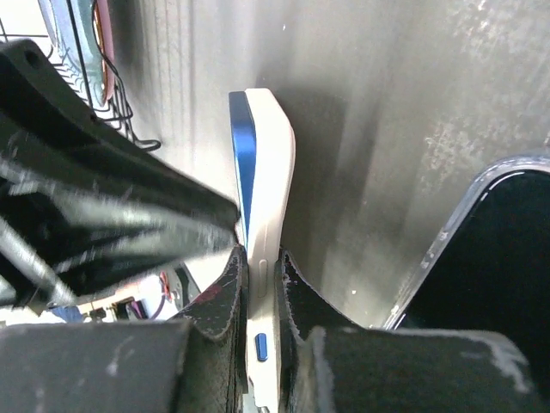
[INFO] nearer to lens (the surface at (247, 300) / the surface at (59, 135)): the surface at (247, 300)
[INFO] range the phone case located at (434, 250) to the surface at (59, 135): 15.4cm
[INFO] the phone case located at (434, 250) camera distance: 9.6cm
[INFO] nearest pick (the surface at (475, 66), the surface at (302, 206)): the surface at (475, 66)
